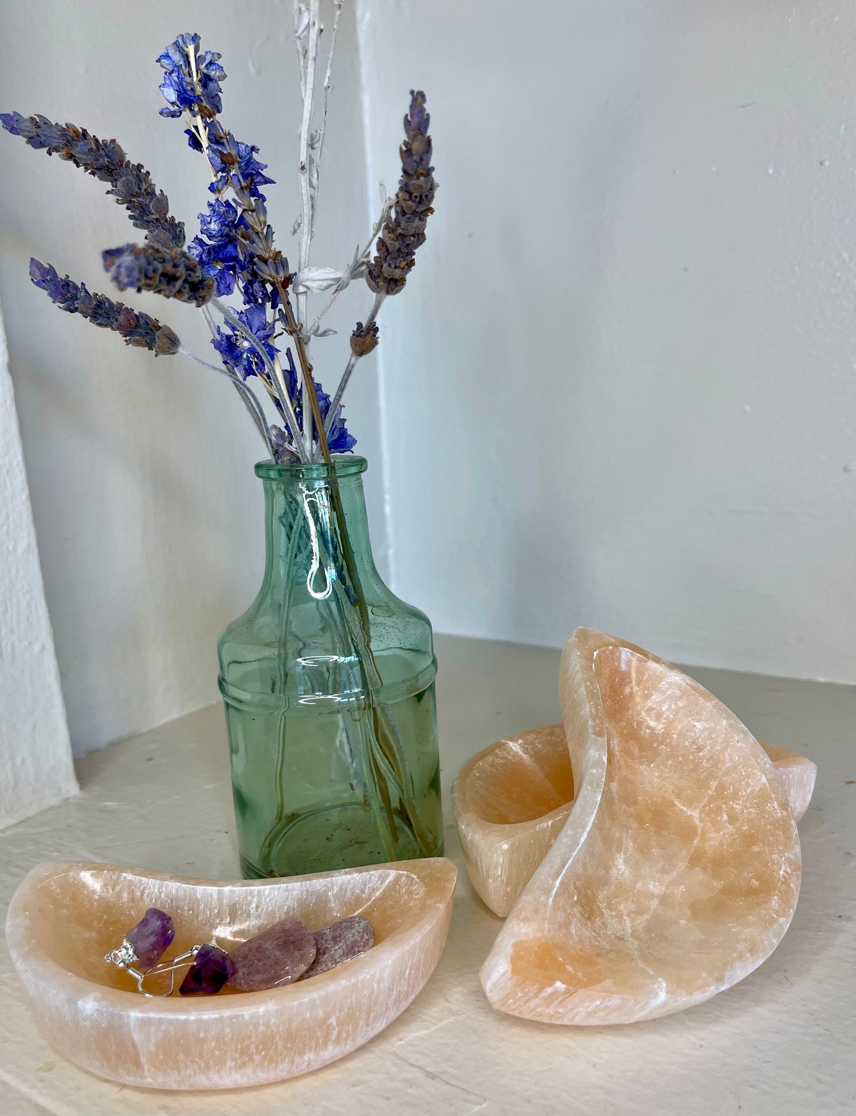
The length of the half moon stone bowl at (228, 1018) is what? Reply in plain English.
Measured along its longest side, the half moon stone bowl at (228, 1018) is about 9.7 cm.
gripper aperture needed for the small polished pebble at (272, 956)? Reply in plain English.
In reality, the small polished pebble at (272, 956) is 1.4 cm wide.
Give me the longest visible dimension of the green glass bottle. Reply in plain English.
The physical length of the green glass bottle comes to roughly 11.2 cm.
Give the true size of the small polished pebble at (272, 956) along its longest axis. Reply in plain English.
The overall length of the small polished pebble at (272, 956) works out to 2.3 cm.
